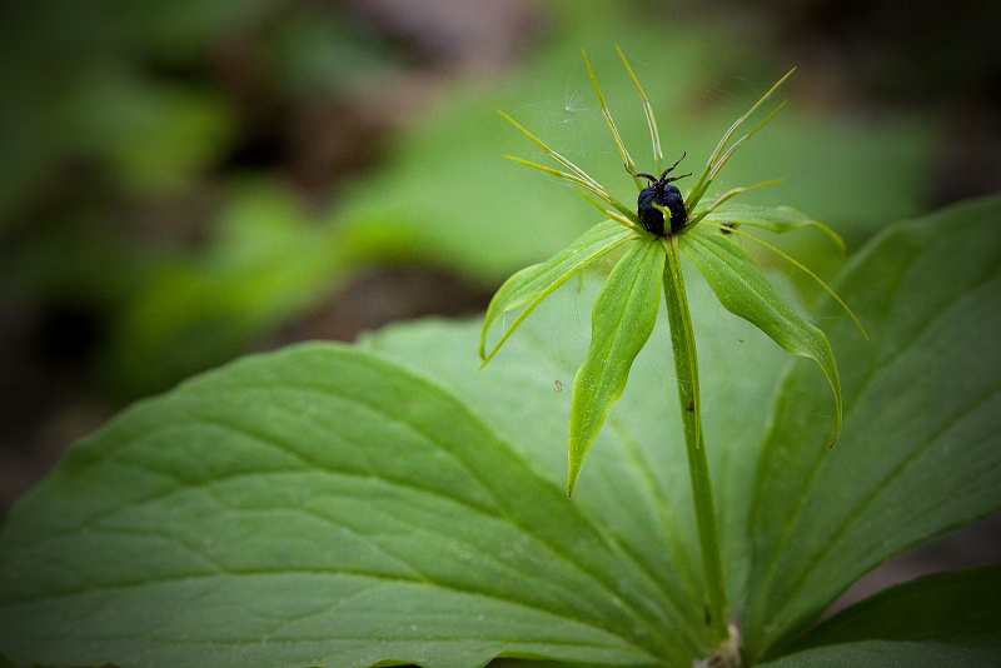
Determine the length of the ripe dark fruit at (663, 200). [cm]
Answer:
about 1.2 cm
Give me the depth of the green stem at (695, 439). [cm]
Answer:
about 14.5 cm
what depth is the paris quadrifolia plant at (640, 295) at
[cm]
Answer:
about 13.1 cm
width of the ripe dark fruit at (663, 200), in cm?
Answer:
about 0.7 cm
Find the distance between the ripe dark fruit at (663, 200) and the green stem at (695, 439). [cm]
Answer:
about 3.9 cm
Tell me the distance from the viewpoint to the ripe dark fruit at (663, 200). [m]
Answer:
about 0.132 m
